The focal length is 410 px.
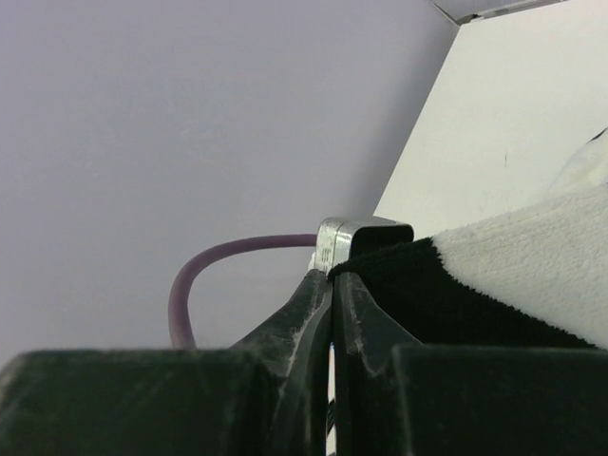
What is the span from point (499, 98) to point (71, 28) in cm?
48.9

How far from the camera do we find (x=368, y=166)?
63.8cm

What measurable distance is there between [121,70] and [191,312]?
330 millimetres

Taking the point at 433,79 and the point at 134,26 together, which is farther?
the point at 433,79

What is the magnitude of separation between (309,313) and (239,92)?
49.6 centimetres

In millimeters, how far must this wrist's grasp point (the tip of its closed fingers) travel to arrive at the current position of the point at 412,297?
30

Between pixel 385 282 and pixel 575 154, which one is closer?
pixel 385 282

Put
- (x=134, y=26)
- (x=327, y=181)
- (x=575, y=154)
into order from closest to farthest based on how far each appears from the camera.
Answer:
1. (x=575, y=154)
2. (x=134, y=26)
3. (x=327, y=181)

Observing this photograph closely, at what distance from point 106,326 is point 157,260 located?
0.364 ft

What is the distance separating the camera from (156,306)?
591 mm

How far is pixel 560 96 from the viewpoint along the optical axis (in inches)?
15.44

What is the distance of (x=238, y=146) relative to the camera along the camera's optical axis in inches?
22.30

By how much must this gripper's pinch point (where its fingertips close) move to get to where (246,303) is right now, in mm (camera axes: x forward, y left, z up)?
(486, 95, -96)

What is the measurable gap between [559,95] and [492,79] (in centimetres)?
10.8

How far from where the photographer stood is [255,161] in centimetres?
57.9

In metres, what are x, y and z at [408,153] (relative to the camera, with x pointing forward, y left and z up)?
(0.585, -0.153, 0.108)

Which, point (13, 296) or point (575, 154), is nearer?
point (575, 154)

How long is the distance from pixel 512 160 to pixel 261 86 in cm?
32.9

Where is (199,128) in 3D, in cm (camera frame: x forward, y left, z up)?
(54.4, 13.2, 12.8)

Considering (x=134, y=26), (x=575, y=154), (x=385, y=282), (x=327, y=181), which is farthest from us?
(x=327, y=181)

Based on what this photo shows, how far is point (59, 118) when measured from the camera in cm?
49.1

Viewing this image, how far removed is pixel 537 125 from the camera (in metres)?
0.405

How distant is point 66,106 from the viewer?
0.490m

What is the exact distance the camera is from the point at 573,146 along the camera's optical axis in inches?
14.21

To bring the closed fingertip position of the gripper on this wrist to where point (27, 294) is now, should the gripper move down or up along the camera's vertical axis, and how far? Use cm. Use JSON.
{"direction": "down", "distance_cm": 6.4}

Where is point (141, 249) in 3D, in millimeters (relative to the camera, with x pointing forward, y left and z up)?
(562, 213, -28)

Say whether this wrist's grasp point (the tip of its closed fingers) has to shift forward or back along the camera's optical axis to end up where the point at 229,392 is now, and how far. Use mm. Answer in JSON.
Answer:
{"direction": "back", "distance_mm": 114}
